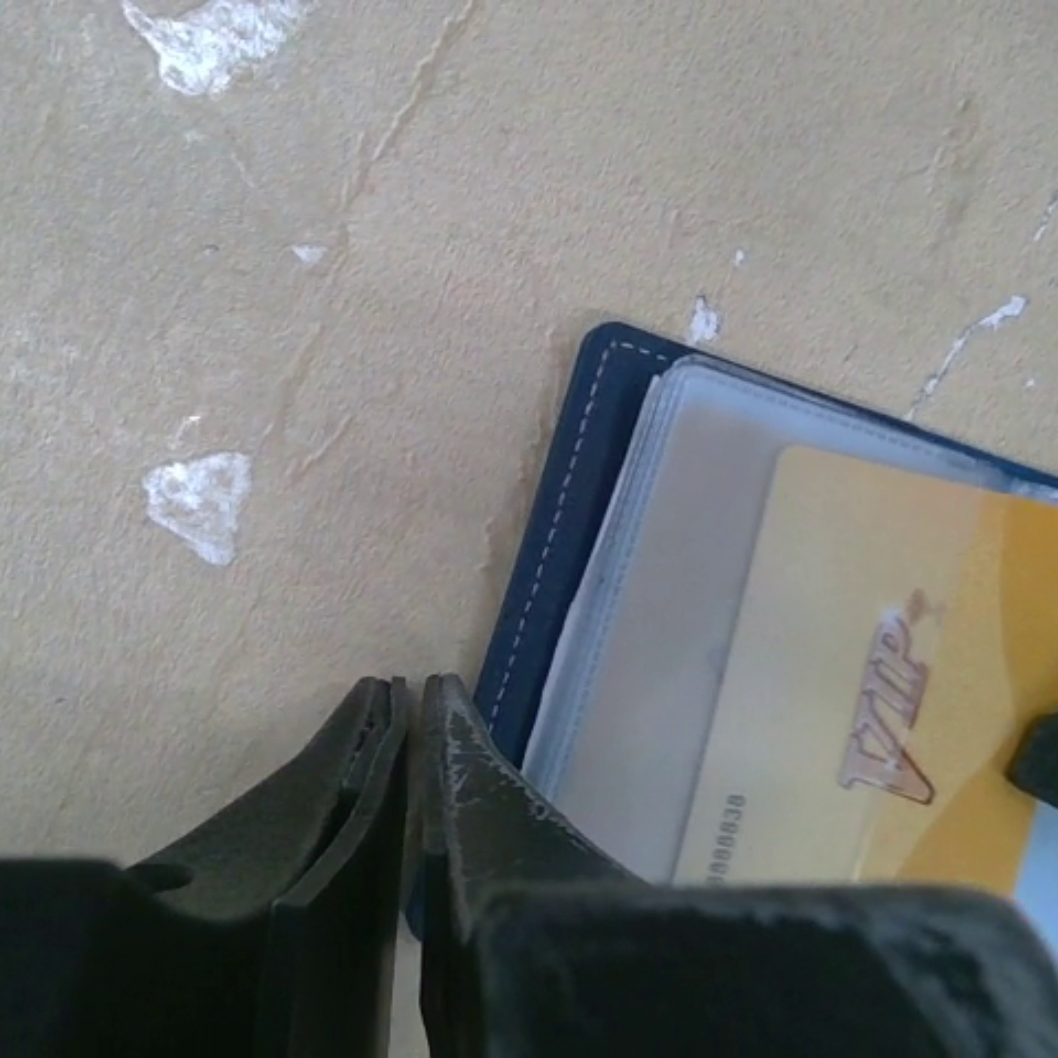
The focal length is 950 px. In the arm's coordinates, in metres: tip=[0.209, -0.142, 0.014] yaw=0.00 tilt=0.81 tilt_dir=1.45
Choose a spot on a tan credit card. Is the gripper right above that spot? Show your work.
Tan credit card: at (920, 574)
Spot straight below the gripper: (411, 693)
Error right in the picture ≈ 0.084 m
Error up in the picture ≈ 0.020 m
Picture right, in the arm's axes = (cos(yaw), sin(yaw)) = (cos(0.00), sin(0.00)) = (1.000, 0.000)
Picture up, in the arm's axes = (-sin(yaw), cos(yaw)) = (0.000, 1.000)
Move = error right × picture right + error up × picture up = 0.084 × (1.000, 0.000) + 0.020 × (0.000, 1.000) = (0.084, 0.020) m
Target = tip + move = (0.209, -0.142) + (0.084, 0.020) = (0.293, -0.122) m
Length of the move = √(0.084² + 0.020²) = 0.086 m
Lined up (within 0.02 m)? 0.086 ≥ 0.02, so no
